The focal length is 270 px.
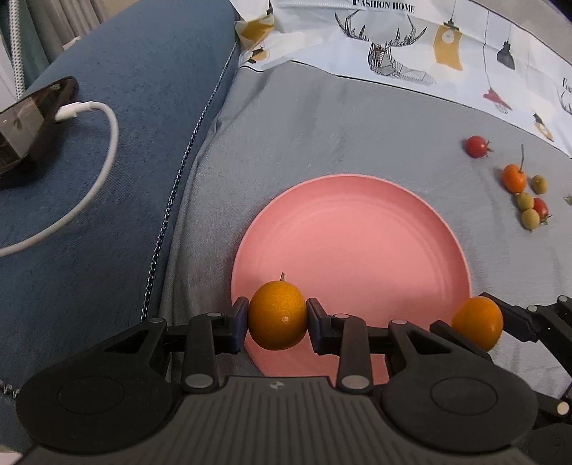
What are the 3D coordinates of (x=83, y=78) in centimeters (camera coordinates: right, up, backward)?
(-15.1, 12.4, -13.4)

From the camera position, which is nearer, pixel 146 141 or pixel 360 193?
pixel 146 141

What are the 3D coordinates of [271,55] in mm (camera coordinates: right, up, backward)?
(-13, 308, -371)

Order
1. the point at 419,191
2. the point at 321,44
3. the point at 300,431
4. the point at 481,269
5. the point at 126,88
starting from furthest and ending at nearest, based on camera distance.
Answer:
1. the point at 321,44
2. the point at 419,191
3. the point at 481,269
4. the point at 126,88
5. the point at 300,431

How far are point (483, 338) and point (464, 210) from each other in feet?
0.59

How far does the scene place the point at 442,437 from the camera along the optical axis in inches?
1.39

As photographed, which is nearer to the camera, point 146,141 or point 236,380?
point 236,380

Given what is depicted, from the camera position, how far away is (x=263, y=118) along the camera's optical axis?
0.941ft

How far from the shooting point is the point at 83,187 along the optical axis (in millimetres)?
113

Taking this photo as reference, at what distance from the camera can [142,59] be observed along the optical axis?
169mm

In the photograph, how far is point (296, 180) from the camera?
254 mm

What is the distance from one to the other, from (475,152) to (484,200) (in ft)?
0.25

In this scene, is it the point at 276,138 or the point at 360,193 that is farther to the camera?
the point at 276,138

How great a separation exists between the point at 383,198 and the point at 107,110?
0.741 feet

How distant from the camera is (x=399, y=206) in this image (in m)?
0.23

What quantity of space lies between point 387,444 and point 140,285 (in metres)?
0.18

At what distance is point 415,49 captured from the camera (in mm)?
368

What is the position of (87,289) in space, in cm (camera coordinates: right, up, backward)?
(-10.8, -2.9, -11.9)

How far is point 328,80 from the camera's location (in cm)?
33.5

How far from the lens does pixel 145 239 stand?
0.589 feet

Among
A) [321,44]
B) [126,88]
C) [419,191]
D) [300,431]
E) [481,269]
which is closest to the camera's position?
[300,431]

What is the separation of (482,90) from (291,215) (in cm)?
47.6

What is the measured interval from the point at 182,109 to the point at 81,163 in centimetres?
13.6
